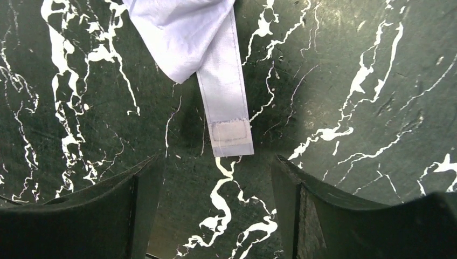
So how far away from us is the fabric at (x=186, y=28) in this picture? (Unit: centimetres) 13.7 centimetres
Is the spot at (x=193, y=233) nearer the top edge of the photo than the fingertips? no
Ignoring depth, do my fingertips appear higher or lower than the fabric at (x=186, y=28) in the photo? lower
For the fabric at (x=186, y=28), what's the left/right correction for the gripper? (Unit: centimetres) 1.7 centimetres to the left
